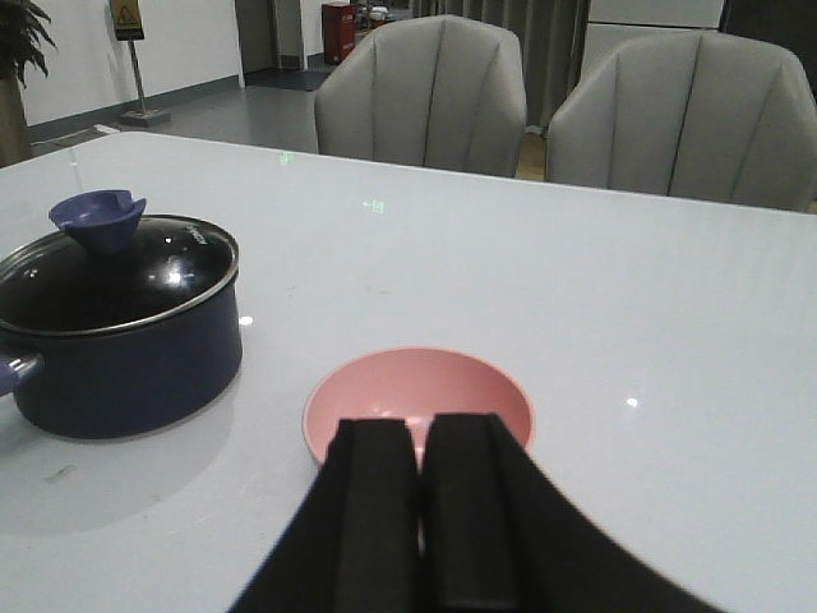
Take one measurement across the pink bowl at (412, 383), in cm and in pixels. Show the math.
True span ≈ 13.6 cm
Edge pixels: (305, 406), (529, 401)
Apparent span = √((529 - 305)² + (406 - 401)²) = 224 px
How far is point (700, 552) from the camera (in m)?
0.356
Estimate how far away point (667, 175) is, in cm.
128.3
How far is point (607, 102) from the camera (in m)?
1.251
